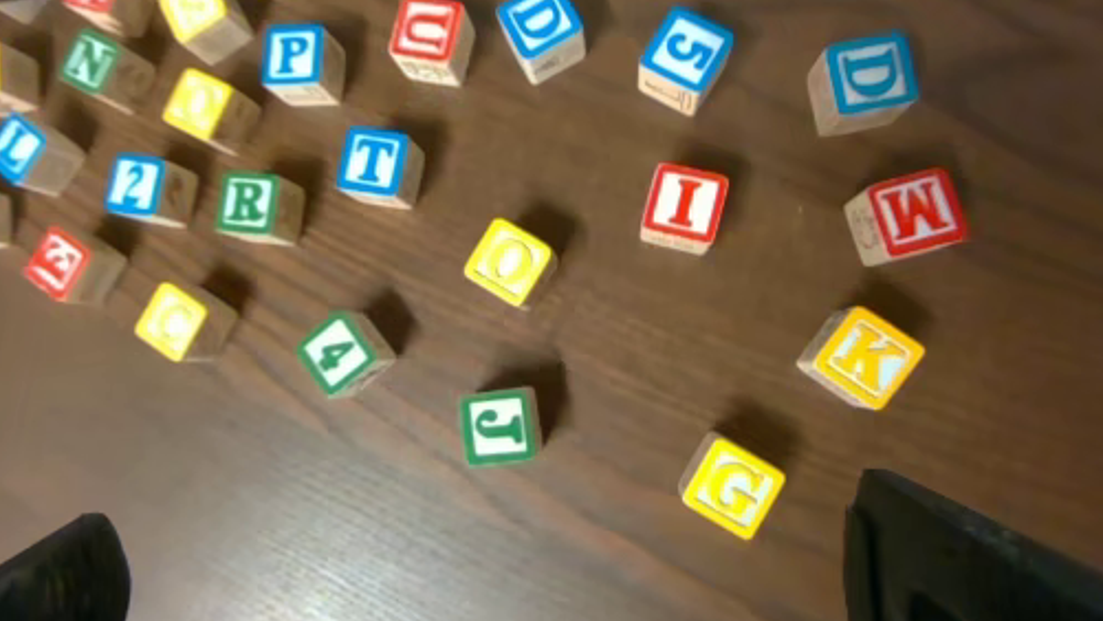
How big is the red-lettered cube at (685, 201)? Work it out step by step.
True size ≈ 3.3 cm
Opposite edges: (674, 247), (693, 170)
Size in the image = sqrt((693 - 674)^2 + (247 - 170)^2) = 79 px
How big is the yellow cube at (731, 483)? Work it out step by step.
True size ≈ 3.1 cm
Opposite edges: (711, 518), (750, 452)
Size in the image = sqrt((750 - 711)^2 + (518 - 452)^2) = 77 px
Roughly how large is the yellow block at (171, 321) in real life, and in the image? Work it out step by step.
True size ≈ 2.8 cm
Opposite edges: (157, 346), (186, 296)
Size in the image = sqrt((186 - 157)^2 + (346 - 296)^2) = 58 px
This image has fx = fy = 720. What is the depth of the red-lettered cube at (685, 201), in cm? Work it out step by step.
Distance from the camera = focal length * true size / size in the image = 720 * 3.3 / 79 = 30.1 cm
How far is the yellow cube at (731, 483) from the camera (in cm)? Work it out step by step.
Distance from the camera = focal length * true size / size in the image = 720 * 3.1 / 77 = 29.0 cm
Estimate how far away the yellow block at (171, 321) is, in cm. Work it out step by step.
Distance from the camera = focal length * true size / size in the image = 720 * 2.8 / 58 = 34.8 cm
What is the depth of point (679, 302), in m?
0.32
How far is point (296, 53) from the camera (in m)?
0.35
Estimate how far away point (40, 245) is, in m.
0.37
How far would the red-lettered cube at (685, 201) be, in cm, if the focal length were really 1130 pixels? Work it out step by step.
Distance from the camera = focal length * true size / size in the image = 1130 * 3.3 / 79 = 47.2 cm
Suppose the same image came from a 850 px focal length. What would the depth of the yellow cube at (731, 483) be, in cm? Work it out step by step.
Distance from the camera = focal length * true size / size in the image = 850 * 3.1 / 77 = 34.2 cm
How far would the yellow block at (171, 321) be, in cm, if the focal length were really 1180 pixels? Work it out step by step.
Distance from the camera = focal length * true size / size in the image = 1180 * 2.8 / 58 = 57.0 cm
